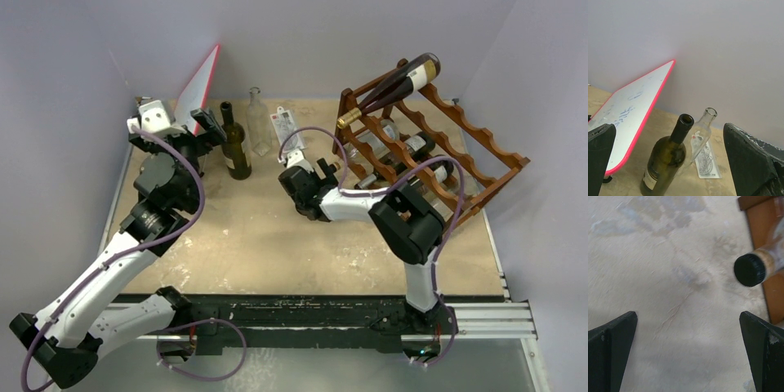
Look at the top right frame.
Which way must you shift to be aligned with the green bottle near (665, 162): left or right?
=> left
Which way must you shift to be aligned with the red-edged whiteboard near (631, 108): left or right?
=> left
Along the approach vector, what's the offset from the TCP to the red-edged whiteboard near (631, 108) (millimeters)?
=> 190 millimeters
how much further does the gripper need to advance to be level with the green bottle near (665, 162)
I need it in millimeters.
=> 68 millimeters
